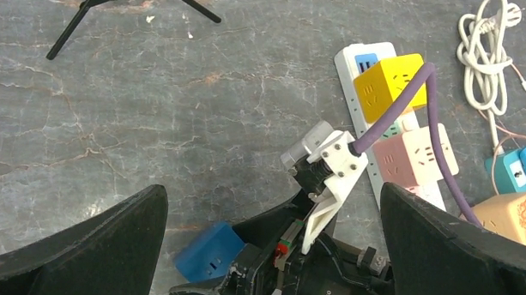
### What lateral offset separates the white power strip seen at (381,49) from the gripper's fingertips?
a: left by 5.5 inches
b: right by 5.5 inches
b

### What lateral offset separates the yellow cube seen at (381,83) from the gripper's fingertips?
a: left by 4.7 inches
b: right by 4.7 inches
b

### From the tips of the fingers, how far forward along the approach axis is the yellow cube seen at (381,83)?
a: 6.5 inches
b: 9.1 inches
b

### Question for the scene: gripper goes 20 inches ahead in its facing direction — is the white power strip seen at (381,49) still beyond it?
a: Yes
b: No
b

